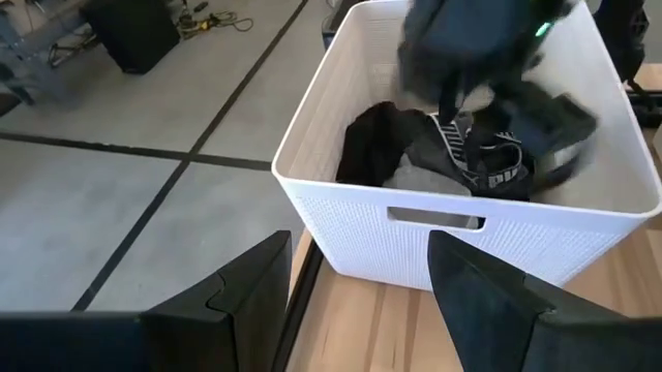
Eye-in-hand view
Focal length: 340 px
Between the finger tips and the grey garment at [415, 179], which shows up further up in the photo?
The grey garment at [415, 179]
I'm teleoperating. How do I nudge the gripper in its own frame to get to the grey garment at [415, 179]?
Right by 9.3 cm, then down by 7.9 cm, then forward by 31.0 cm
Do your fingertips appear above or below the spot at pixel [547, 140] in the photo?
Below
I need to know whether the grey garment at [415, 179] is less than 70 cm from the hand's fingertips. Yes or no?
Yes
